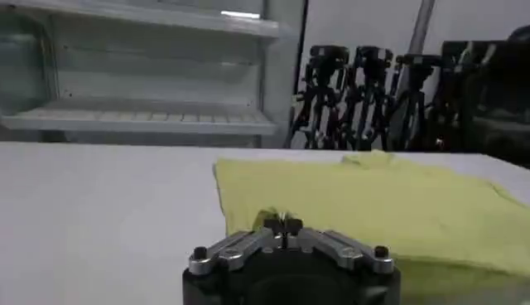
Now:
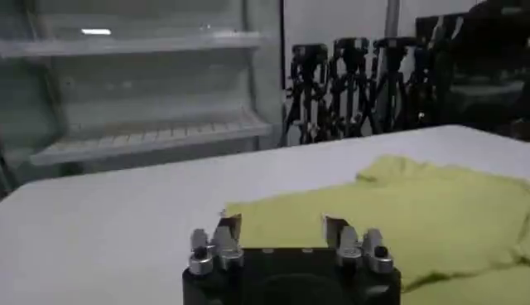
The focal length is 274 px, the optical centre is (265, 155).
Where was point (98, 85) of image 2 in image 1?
[98, 55]
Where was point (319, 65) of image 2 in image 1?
[337, 71]
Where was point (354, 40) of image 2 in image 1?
[378, 50]
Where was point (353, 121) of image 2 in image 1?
[364, 136]
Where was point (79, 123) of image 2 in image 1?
[69, 92]
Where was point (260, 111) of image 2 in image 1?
[266, 112]
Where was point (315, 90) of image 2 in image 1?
[328, 96]
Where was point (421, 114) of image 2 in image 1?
[438, 141]
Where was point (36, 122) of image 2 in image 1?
[20, 82]
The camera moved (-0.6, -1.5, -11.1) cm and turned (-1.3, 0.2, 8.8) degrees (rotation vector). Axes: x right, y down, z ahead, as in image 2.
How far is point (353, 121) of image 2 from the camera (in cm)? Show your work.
Match in image 1: (364, 136)
Lens distortion: small
With the camera's turn undone = (364, 136) rotated by (1.3, -0.2, -8.8) degrees = (359, 115)
Shift in x = 359 - 353 = 6 px, too small to triangulate
Estimated depth ~ 155.0 cm
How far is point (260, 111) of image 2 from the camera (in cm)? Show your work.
Match in image 1: (266, 112)
Lens distortion: small
With the camera's turn undone = (266, 112) rotated by (1.3, -0.2, -8.8) degrees = (258, 106)
Shift in y = 106 - 111 = -5 px, too small to triangulate
Estimated depth ~ 133.1 cm
